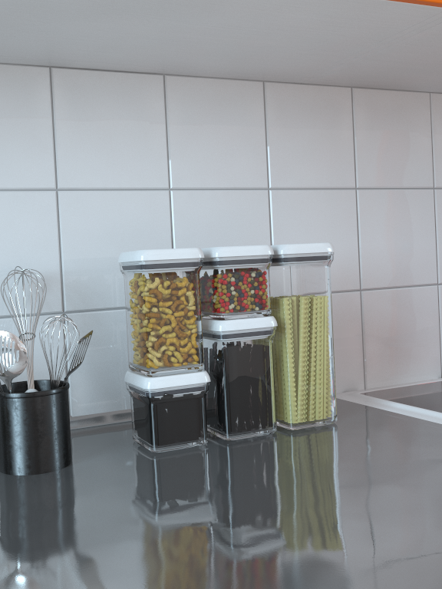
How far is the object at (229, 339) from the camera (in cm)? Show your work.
Edge pixels: (128, 347), (332, 347)
True span ≈ 28.6 cm
Apparent span = 332 - 128 = 204 px
Focal length ≈ 680 px
Depth = focal length * true span / apparent span = 680 * 28.6 / 204 = 95.3 cm
